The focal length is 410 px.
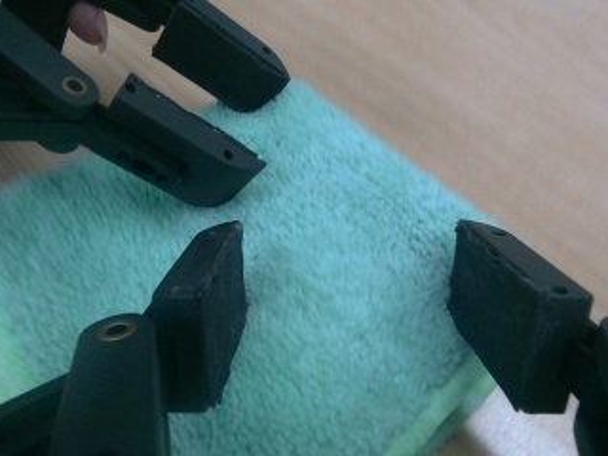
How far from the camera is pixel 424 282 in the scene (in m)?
0.093

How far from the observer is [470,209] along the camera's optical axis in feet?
0.332

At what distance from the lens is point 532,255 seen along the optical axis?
0.075 metres

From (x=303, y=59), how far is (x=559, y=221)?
0.394 ft

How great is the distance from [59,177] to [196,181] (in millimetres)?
48

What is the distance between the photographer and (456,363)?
3.33 inches

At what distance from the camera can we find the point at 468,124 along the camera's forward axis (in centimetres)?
15.3

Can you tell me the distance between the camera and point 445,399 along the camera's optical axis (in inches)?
3.27

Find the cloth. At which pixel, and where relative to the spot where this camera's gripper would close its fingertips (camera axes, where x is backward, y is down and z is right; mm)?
(329, 257), offset (15, 1, -5)

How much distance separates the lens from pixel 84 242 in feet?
0.334

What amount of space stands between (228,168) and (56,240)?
46 millimetres

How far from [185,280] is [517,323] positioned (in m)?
0.056

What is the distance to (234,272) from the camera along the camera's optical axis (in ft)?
0.278

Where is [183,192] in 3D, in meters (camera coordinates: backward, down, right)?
(-0.113, -0.010, -0.033)

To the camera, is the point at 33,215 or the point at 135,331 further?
the point at 33,215

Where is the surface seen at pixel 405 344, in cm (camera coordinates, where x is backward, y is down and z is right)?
(-8.7, 2.5, 2.1)

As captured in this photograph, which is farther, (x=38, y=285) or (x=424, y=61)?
(x=424, y=61)
